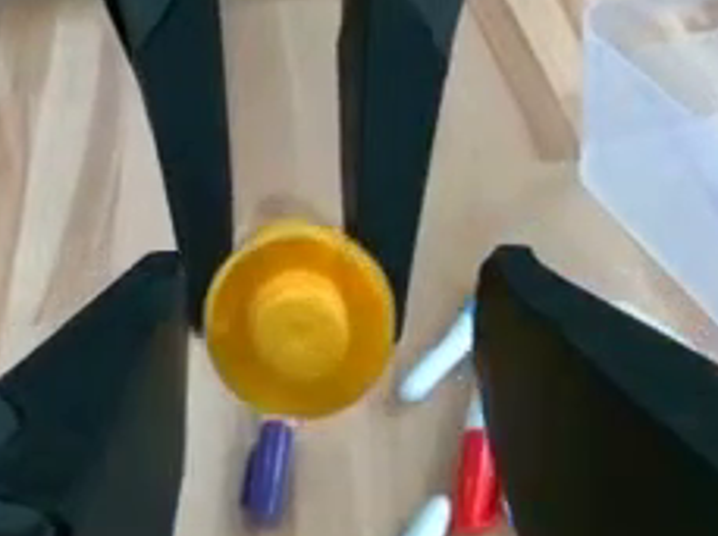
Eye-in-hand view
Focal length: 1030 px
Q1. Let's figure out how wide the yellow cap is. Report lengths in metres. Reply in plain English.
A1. The span of the yellow cap from edge to edge is 0.018 meters.

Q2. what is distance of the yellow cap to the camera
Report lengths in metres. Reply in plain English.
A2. The distance from the camera to the yellow cap is 0.094 meters.

